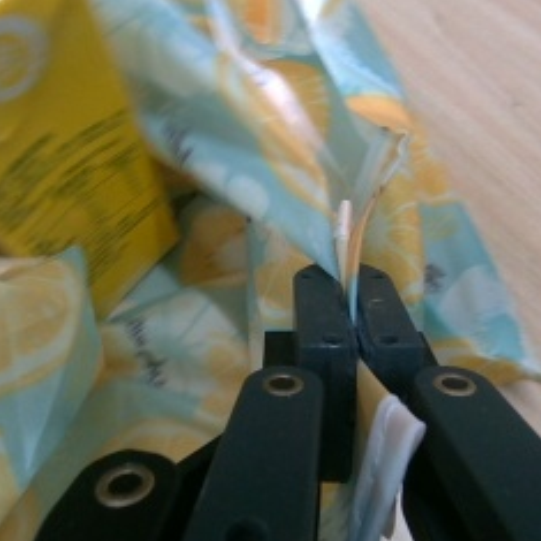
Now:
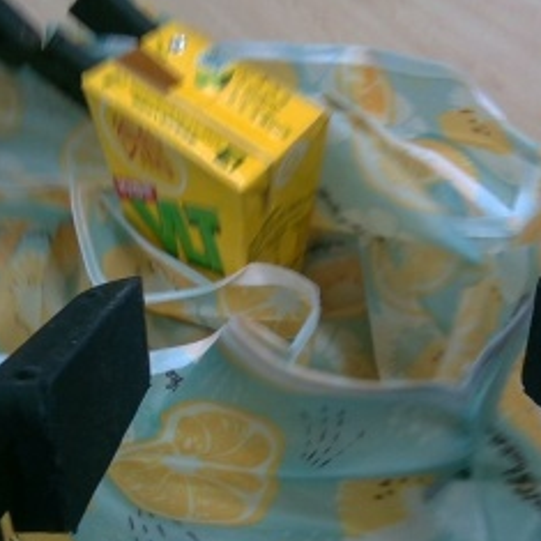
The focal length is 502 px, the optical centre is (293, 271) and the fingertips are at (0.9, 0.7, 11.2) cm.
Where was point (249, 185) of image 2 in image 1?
out of view
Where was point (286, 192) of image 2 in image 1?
[37, 108]
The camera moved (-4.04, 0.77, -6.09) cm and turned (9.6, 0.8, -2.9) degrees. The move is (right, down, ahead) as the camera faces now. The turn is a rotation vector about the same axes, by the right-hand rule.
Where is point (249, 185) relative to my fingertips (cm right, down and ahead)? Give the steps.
In image 1: out of view, so can't triangulate
Estimated depth ≈ 13.2 cm
Right of the camera = (x - centre x) · depth / focal length = (249 - 293) · 13.2 / 502 = -1.2 cm
Down from the camera = (y - centre y) · depth / focal length = (185 - 271) · 13.2 / 502 = -2.3 cm
Offset = (right, down, depth) - fingertips = (-1.2, -2.3, 13.2) - (0.9, 0.7, 11.2) = (-2.1, -3.0, 2.0) cm
Between the fingers? no
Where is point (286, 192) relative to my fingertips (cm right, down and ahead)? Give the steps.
In image 1: (37, 108)
Lens distortion: small
Corrected for the turn = (37, 108) rotated by (-9.6, -0.8, 2.9) degrees = (45, 184)
Parallax in x = 45 - 286 = -241 px
Pixels from centre = 45 - 293 = -248 px
Depth = (focal length · move right - pixels from centre · move ahead) / parallax = (502 · (-4.04) - (-248) · (-6.09)) / (-241) = (-2028.08 - 1510.32) / (-241) = -3538.4 / (-241) = 14.7 cm
Right of the camera = (x - centre x) · depth / focal length = (286 - 293) · 14.7 / 502 = -0.2 cm
Down from the camera = (y - centre y) · depth / focal length = (192 - 271) · 14.7 / 502 = -2.3 cm
Offset = (right, down, depth) - fingertips = (-0.2, -2.3, 14.7) - (0.9, 0.7, 11.2) = (-1.1, -3.0, 3.5) cm
Between the fingers? no
